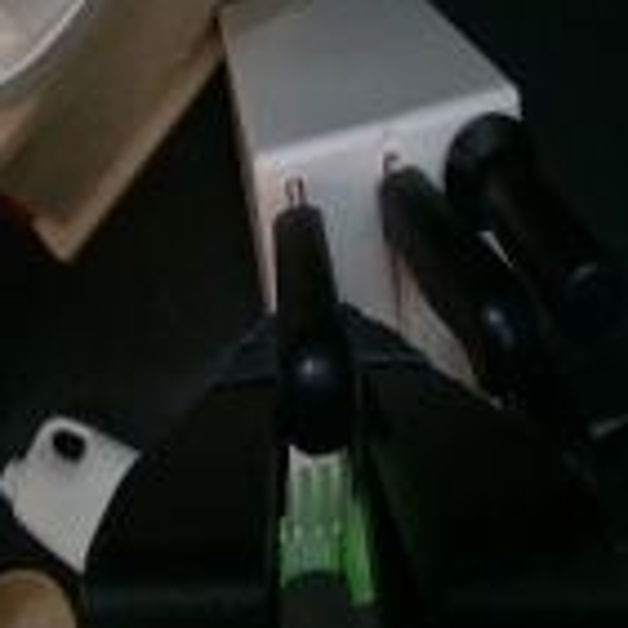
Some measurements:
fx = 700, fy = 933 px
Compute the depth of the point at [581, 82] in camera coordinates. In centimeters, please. About 34.8 centimeters.
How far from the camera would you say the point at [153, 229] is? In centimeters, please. About 33.0 centimeters.
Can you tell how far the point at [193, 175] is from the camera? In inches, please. About 13.1 inches.
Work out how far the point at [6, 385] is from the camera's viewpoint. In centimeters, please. About 31.8 centimeters.
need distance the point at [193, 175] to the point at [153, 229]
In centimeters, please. About 2.7 centimeters.
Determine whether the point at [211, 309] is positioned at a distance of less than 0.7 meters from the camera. Yes.
